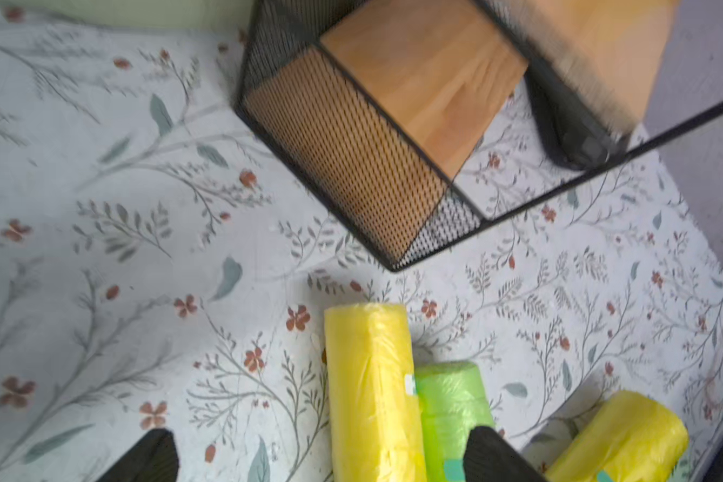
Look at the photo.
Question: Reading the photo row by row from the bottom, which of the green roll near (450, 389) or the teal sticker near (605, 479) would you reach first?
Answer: the teal sticker

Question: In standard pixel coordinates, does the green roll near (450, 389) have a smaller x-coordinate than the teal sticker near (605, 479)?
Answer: yes

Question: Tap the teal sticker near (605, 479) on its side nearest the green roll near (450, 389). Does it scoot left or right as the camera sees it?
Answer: right

